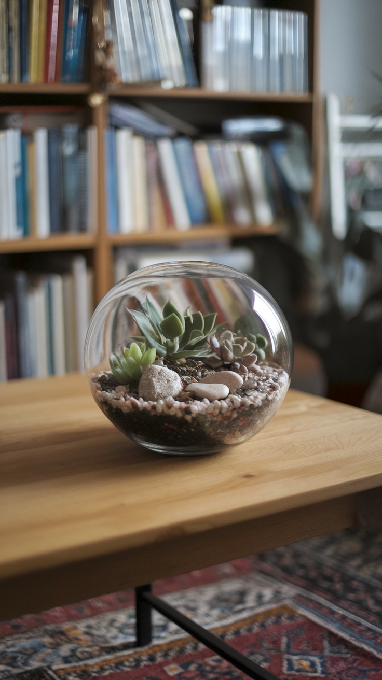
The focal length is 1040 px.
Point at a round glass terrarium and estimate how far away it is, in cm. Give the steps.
Position in the image: (189, 357)
Edge pixels: (84, 351), (290, 363)
Apparent size = √((290 − 84)² + (363 − 351)²) = 206 px
True size ≈ 20.3 cm
Depth = focal length × true size / apparent size = 1040 × 20.3 / 206 = 102.5 cm
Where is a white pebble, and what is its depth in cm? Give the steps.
Position in the image: (208, 390)
Edge pixels: (185, 388), (229, 392)
Apparent size = √((229 − 185)² + (392 − 388)²) = 44 px
True size ≈ 4.2 cm
Depth = focal length × true size / apparent size = 1040 × 4.2 / 44 = 99.3 cm
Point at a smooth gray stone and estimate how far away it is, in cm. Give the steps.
Position in the image: (224, 379)
Edge pixels: (201, 378), (243, 381)
Apparent size = √((243 − 201)² + (381 − 378)²) = 42 px
True size ≈ 4.0 cm
Depth = focal length × true size / apparent size = 1040 × 4.0 / 42 = 99.0 cm
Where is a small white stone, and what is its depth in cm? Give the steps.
Position in the image: (159, 383)
Edge pixels: (138, 385), (181, 381)
Apparent size = √((181 − 138)² + (385 − 381)²) = 43 px
True size ≈ 4.1 cm
Depth = focal length × true size / apparent size = 1040 × 4.1 / 43 = 99.2 cm
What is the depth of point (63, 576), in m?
0.85
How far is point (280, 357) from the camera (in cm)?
104.1
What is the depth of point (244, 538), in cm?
93.7
